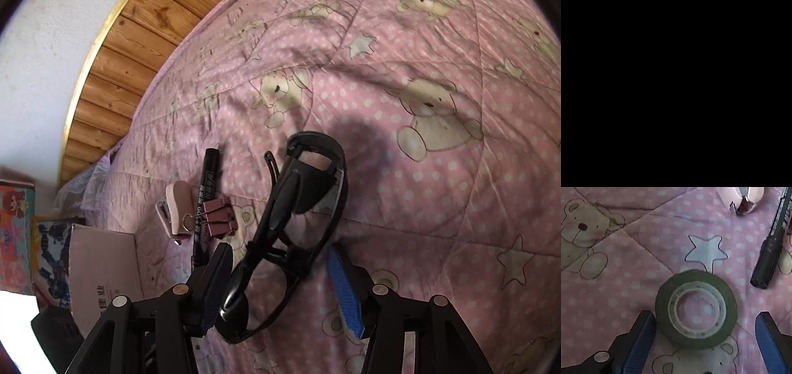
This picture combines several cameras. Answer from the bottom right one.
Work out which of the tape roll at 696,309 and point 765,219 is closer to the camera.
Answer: the tape roll at 696,309
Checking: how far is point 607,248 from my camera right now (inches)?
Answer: about 5.3 inches
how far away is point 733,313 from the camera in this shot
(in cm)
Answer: about 12.4 centimeters
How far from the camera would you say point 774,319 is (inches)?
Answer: about 5.2 inches
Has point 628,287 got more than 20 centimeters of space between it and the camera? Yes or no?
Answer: no
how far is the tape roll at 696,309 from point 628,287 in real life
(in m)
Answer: about 0.043 meters
